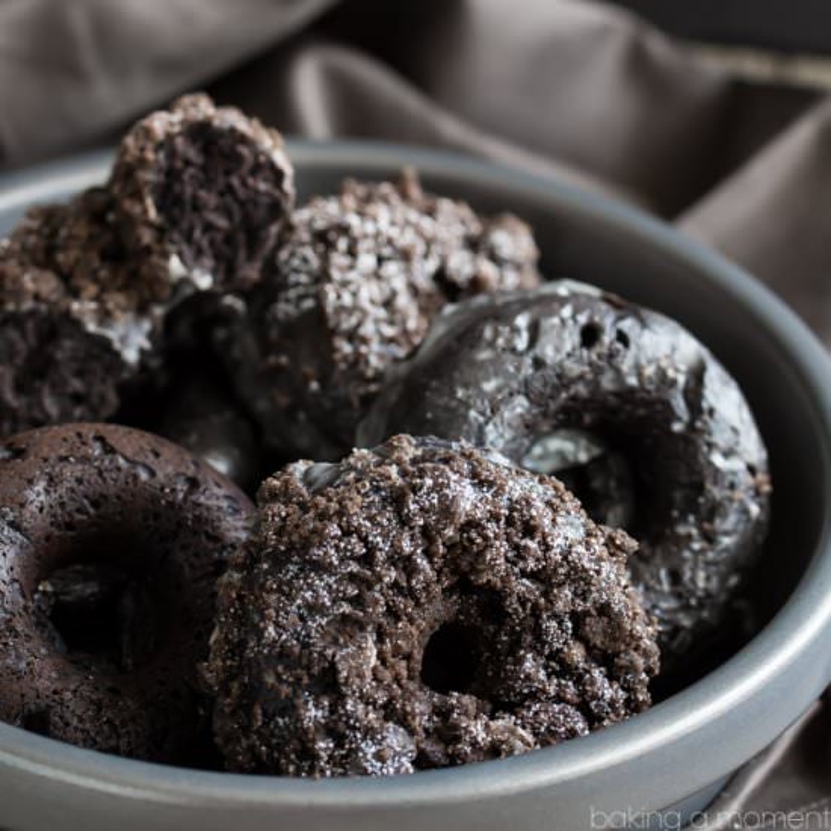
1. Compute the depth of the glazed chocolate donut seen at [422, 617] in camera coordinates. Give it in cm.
36.8 centimetres
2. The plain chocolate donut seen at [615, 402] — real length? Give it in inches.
3.1 inches
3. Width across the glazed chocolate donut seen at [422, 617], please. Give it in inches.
2.9 inches
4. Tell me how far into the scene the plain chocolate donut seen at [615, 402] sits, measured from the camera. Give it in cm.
42.5 centimetres
